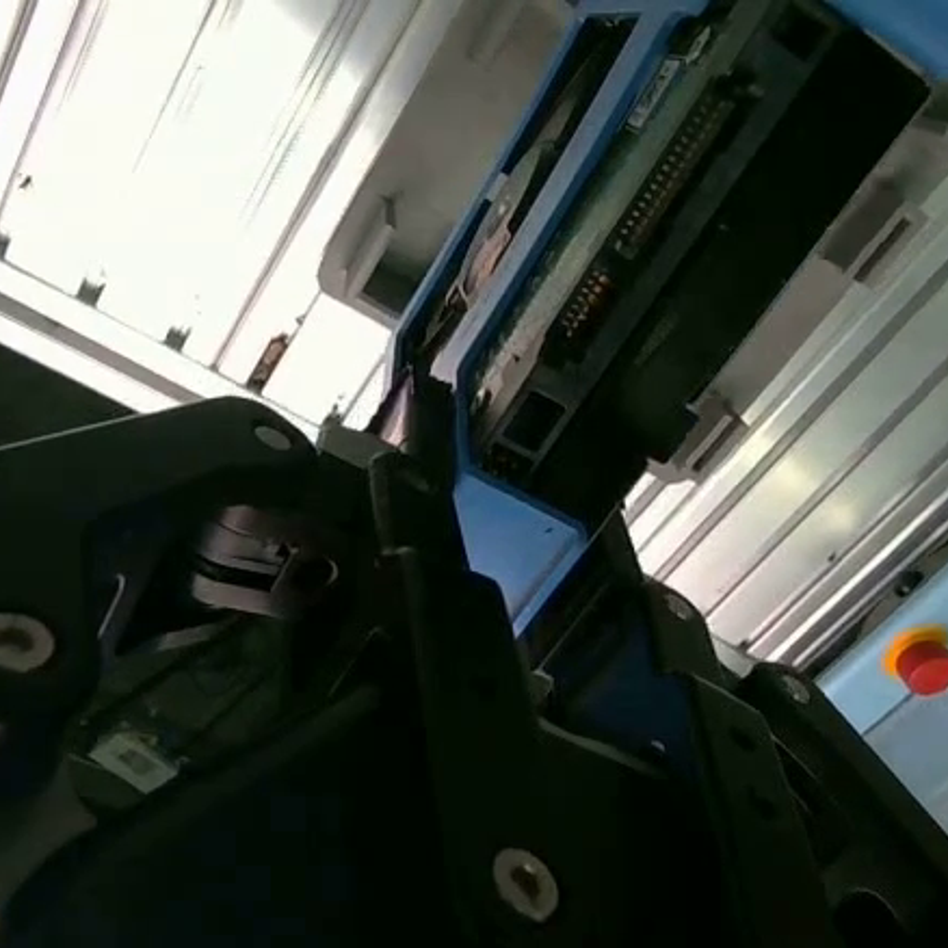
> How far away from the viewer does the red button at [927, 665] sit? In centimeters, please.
Depth: 44.2 centimeters.
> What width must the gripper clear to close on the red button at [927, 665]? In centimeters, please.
I'd put it at 2.9 centimeters.
